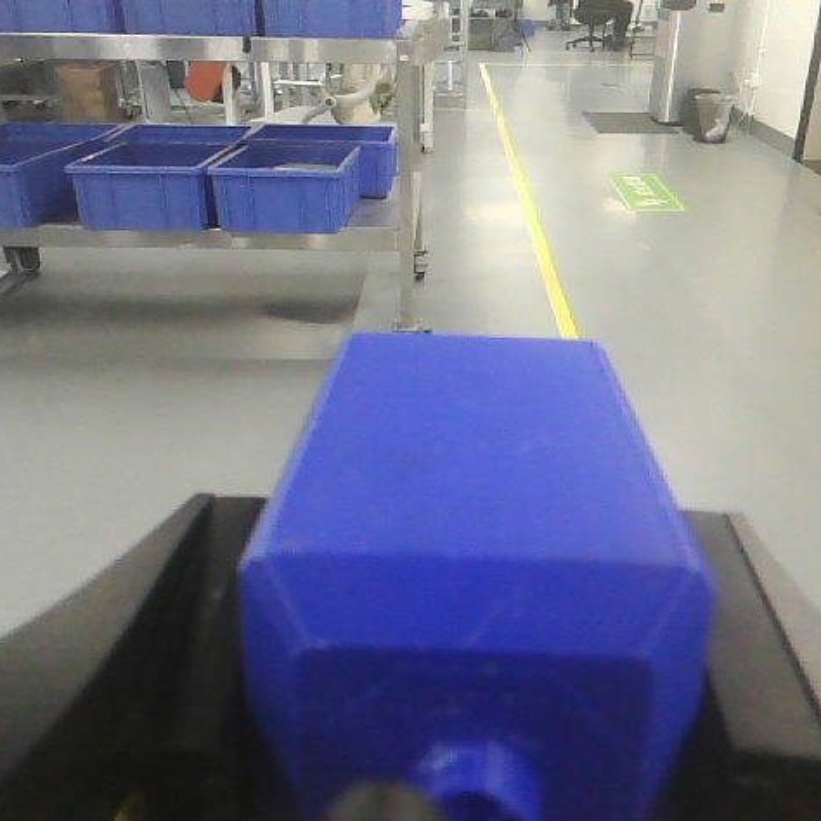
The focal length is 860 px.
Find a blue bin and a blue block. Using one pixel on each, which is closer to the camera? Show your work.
Blue bin: at (276, 189), depth ≈ 221.9 cm
Blue block: at (475, 584), depth ≈ 7.5 cm
Depths: 7.5 < 221.9
Answer: blue block
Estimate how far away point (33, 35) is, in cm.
215.2
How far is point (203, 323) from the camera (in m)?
2.769
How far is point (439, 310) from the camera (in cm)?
286.8
